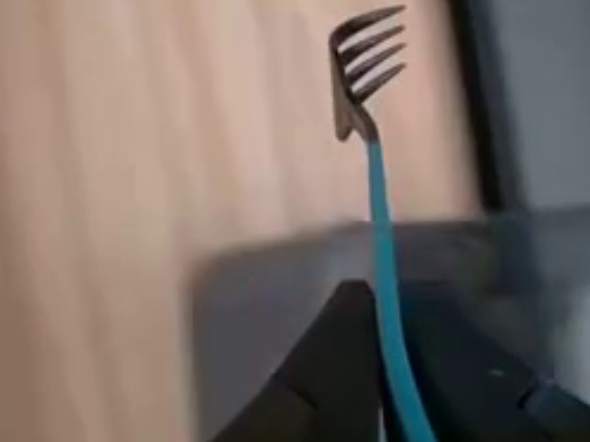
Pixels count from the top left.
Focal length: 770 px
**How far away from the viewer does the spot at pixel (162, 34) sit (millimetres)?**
297mm

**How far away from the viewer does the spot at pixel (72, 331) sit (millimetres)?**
265mm

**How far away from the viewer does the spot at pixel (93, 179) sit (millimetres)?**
274mm

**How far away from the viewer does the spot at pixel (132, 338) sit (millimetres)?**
279mm

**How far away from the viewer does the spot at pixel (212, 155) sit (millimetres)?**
307mm

